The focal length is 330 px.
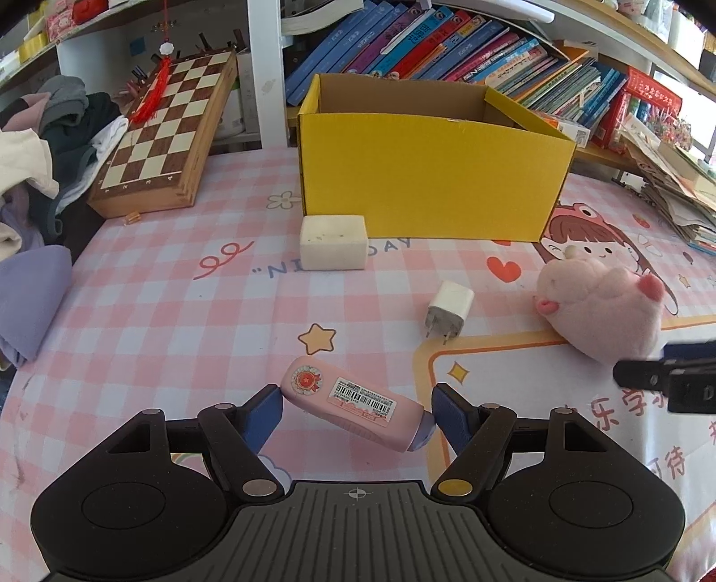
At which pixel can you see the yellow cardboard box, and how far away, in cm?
(430, 179), 25.1 cm

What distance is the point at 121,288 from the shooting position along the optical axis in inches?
9.93

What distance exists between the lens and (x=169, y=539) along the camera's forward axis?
0.133ft

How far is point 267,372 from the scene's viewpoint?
0.207 metres

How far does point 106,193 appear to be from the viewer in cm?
29.2

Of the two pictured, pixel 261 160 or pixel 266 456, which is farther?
pixel 261 160

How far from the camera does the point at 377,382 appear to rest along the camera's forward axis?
205 millimetres

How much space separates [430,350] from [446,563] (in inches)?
7.28

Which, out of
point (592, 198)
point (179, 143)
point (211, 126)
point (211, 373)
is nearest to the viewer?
point (211, 373)

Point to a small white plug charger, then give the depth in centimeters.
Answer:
(448,307), 21.4 centimeters

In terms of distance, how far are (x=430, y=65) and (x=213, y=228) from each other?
415 millimetres

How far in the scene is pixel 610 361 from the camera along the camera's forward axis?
6.77 inches

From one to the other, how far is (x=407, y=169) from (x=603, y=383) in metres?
0.227

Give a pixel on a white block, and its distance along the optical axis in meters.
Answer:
(334, 242), 0.251 meters

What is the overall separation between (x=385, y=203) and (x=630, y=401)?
260 millimetres

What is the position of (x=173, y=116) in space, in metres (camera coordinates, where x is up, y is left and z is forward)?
(0.244, 0.234, 0.323)

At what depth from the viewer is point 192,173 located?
322 millimetres

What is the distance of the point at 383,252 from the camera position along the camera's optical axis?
28.6 centimetres

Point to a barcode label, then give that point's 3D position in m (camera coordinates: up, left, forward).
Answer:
(358, 404), at (-0.041, 0.000, 0.139)

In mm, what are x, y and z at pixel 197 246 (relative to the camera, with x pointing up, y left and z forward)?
(60, 155, 289)

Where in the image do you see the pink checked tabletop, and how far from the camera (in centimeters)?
(179,314), 23.6 centimeters

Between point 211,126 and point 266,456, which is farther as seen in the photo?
point 211,126
